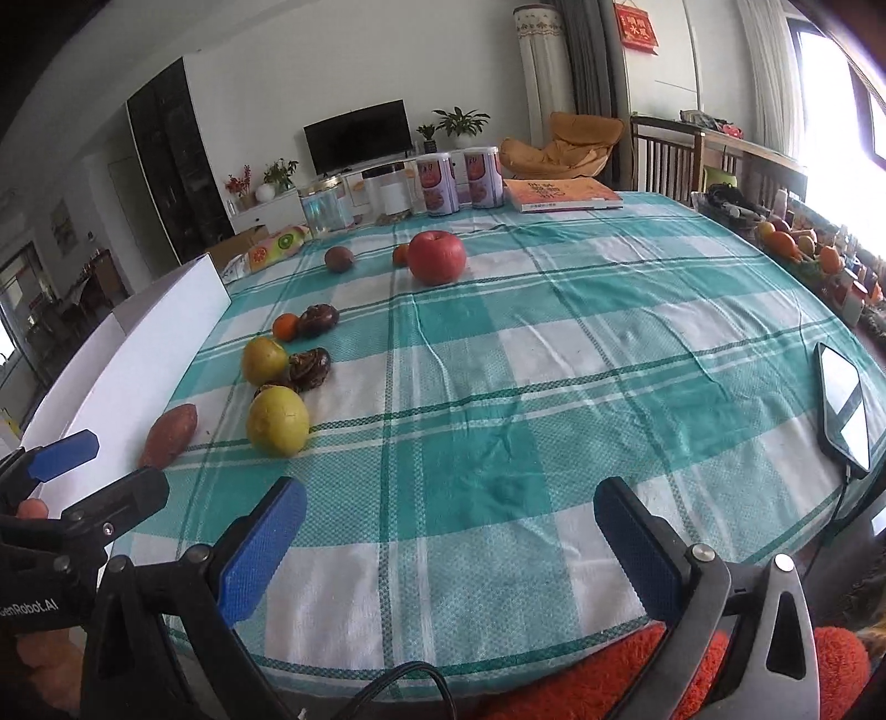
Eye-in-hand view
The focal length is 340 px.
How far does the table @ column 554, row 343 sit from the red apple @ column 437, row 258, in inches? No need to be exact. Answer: Around 6 inches.
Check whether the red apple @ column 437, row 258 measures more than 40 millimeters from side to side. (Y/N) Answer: Y
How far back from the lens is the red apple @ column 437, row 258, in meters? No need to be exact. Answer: It's about 0.35 meters away.
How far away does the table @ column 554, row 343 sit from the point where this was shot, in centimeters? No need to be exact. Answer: Somewhere near 28 centimeters.
